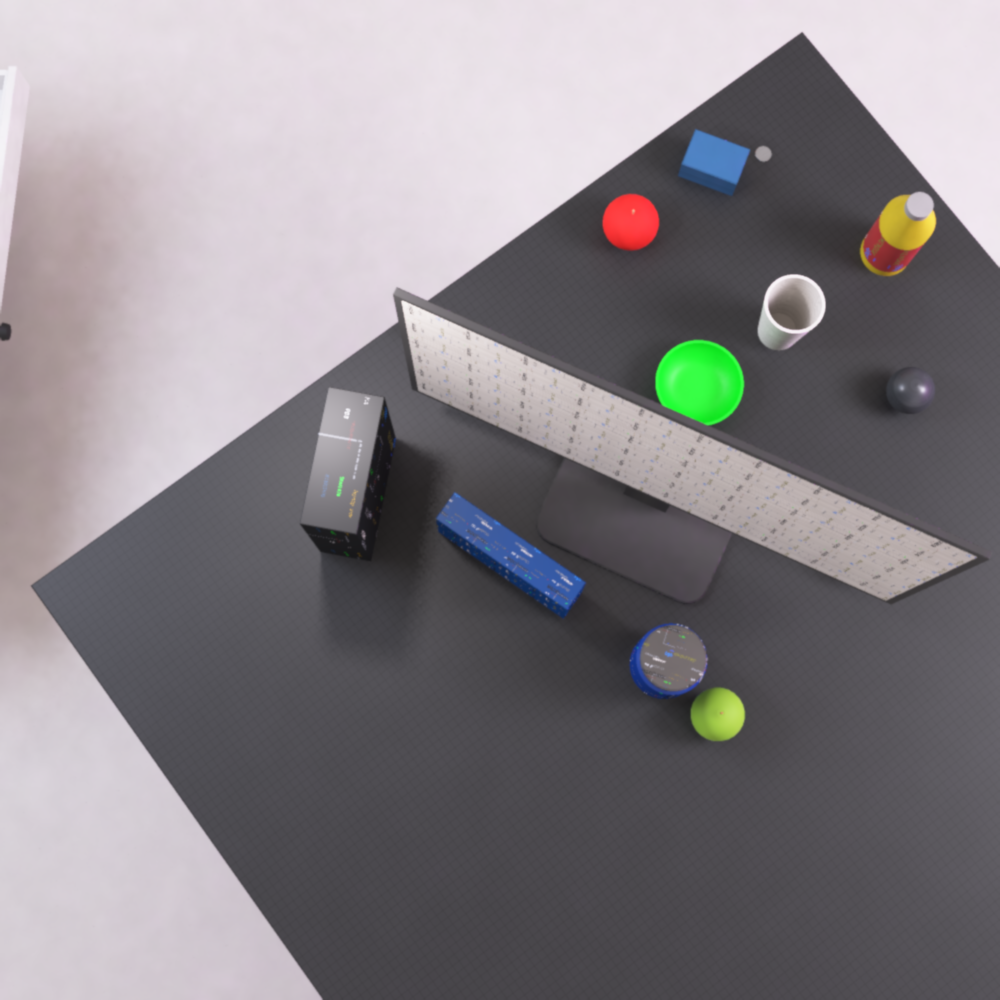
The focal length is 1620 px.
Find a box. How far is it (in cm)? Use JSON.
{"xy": [509, 555], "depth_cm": 183.8}
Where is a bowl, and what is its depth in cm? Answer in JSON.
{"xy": [700, 381], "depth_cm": 197.3}
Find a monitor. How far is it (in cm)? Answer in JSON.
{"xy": [665, 474], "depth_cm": 170.2}
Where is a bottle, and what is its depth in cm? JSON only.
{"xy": [898, 234], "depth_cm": 188.0}
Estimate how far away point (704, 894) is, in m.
1.871
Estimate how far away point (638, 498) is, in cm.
192.8
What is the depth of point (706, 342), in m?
1.955
